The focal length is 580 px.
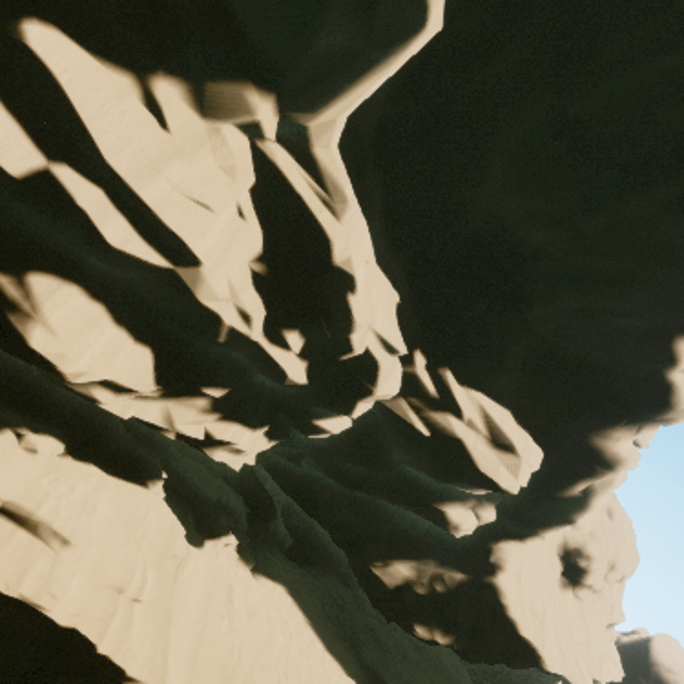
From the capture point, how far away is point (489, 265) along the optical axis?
1962 cm

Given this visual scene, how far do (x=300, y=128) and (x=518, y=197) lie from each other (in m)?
9.83

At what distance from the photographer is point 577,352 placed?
70.9 ft

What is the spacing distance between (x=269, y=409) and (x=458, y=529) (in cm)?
1157

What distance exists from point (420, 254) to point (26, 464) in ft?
39.9

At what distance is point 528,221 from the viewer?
19398 millimetres

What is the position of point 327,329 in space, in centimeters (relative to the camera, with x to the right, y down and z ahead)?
(-23, -21, 1300)

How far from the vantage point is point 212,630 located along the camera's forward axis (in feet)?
48.5

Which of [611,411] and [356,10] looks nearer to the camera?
[356,10]

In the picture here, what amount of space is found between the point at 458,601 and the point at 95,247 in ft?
66.1

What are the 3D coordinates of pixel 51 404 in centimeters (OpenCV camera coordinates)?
(-621, 147, 1392)

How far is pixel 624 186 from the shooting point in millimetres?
17616

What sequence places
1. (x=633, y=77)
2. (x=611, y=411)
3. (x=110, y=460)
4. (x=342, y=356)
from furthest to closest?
(x=611, y=411) → (x=633, y=77) → (x=110, y=460) → (x=342, y=356)

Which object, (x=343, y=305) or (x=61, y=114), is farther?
(x=343, y=305)

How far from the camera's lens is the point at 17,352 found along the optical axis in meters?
10.2

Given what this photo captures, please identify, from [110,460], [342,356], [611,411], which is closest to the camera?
[342,356]

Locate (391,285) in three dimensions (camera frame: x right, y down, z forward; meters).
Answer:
(1.46, -1.49, 16.42)

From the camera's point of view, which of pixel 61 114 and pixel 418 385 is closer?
pixel 61 114

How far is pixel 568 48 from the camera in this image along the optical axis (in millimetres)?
15712

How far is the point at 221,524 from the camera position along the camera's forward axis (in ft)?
64.9

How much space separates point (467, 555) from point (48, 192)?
910 inches

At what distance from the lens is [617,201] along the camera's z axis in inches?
705

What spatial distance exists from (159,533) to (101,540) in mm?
2648
